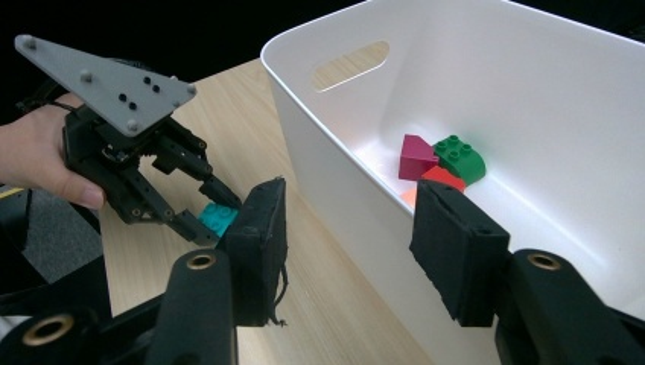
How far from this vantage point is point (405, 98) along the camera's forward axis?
1.127 ft

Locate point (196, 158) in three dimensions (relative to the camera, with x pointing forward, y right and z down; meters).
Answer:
(0.281, -0.106, -0.020)

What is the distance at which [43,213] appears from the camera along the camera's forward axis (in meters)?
1.165

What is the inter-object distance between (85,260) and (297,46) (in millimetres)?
1105

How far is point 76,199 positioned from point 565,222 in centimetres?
37.2

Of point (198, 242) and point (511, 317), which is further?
point (198, 242)

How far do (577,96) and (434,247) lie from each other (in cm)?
21.8

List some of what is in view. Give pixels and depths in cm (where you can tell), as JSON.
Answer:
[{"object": "green brick", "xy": [461, 158], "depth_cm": 30.9}, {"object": "bin wall", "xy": [335, 152], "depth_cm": 16.8}, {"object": "red brick", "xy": [441, 178]}, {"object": "magenta brick", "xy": [417, 157], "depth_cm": 30.0}]

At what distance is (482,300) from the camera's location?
0.241 ft

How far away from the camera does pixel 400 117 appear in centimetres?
35.7

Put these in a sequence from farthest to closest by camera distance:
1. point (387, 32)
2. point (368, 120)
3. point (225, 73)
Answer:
point (225, 73), point (368, 120), point (387, 32)

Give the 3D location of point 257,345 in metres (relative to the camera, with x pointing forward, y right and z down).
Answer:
(0.242, -0.047, 0.121)

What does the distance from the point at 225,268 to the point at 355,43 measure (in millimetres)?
255

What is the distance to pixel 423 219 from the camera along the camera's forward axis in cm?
9.1

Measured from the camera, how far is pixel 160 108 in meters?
0.223

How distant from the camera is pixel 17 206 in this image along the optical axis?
1.177 meters

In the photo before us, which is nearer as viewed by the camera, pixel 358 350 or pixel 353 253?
pixel 358 350

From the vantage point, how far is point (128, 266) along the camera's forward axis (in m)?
0.296
